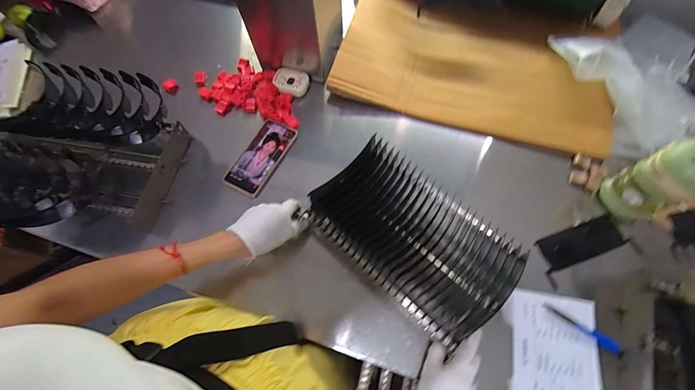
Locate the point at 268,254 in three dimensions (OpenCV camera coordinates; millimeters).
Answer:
(-140, 106, 559)

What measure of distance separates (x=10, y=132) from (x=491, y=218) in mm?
887

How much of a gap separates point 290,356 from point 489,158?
50.4 centimetres

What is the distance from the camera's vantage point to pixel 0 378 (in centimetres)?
16.8

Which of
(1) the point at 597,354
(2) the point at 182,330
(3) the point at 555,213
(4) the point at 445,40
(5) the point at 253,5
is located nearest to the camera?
(2) the point at 182,330

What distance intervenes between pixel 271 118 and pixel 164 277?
14.37 inches

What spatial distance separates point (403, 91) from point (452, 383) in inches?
21.08

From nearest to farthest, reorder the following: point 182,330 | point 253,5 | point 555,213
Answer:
point 182,330 → point 555,213 → point 253,5

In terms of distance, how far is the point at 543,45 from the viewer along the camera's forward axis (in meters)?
0.697

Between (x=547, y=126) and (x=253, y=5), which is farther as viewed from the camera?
(x=253, y=5)

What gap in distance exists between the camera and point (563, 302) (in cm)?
51.2

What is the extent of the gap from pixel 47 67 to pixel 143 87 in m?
0.188

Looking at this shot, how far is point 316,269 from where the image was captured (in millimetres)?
724

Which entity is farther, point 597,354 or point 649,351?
point 597,354

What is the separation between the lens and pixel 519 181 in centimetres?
60.4

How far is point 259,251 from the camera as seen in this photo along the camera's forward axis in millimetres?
474

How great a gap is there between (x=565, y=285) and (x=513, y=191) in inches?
7.15

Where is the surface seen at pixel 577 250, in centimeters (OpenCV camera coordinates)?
(45.4, 11.0, 62.2)

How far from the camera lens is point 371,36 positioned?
0.704 metres

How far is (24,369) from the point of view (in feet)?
0.584

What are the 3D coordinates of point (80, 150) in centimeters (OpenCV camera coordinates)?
(-48.8, -8.2, 57.7)

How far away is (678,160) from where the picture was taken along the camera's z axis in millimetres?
452
